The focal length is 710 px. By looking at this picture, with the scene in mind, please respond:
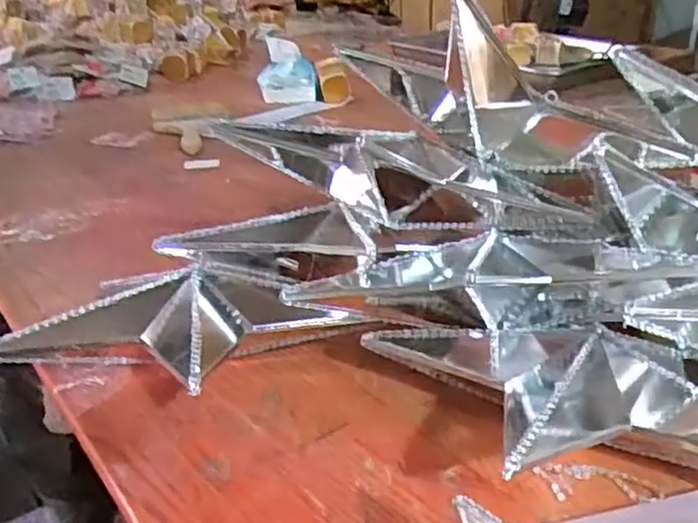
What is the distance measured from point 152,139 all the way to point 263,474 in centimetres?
73.3

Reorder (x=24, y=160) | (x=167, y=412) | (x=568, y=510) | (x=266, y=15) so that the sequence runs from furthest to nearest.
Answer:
(x=266, y=15) > (x=24, y=160) > (x=167, y=412) > (x=568, y=510)

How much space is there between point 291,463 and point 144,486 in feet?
0.273

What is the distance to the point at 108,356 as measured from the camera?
1.697 feet

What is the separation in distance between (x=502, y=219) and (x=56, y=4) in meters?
1.921

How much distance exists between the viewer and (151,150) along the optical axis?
989 millimetres

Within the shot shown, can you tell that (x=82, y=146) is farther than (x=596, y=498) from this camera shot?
Yes

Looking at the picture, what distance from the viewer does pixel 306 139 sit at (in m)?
0.502

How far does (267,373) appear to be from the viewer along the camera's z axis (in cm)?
49.7

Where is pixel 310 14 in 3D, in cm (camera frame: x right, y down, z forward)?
(-13.5, -86.8, 249.4)

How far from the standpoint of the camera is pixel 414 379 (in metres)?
0.492

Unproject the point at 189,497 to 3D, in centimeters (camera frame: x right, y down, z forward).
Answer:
(-8.8, 13.1, 39.7)

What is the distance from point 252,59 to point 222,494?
1521mm

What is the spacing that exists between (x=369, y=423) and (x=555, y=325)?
13.4 centimetres

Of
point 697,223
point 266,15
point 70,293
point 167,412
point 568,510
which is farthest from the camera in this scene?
point 266,15

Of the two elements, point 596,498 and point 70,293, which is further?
point 70,293

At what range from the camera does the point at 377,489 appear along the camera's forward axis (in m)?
0.401

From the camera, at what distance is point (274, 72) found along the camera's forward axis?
4.093 ft

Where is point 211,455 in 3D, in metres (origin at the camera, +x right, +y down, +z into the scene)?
(-0.083, 0.117, 0.429)

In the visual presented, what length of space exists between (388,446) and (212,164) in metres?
0.591

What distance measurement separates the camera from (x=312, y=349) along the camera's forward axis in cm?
52.3

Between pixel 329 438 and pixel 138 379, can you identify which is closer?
pixel 329 438

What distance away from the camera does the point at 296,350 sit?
52.3 cm
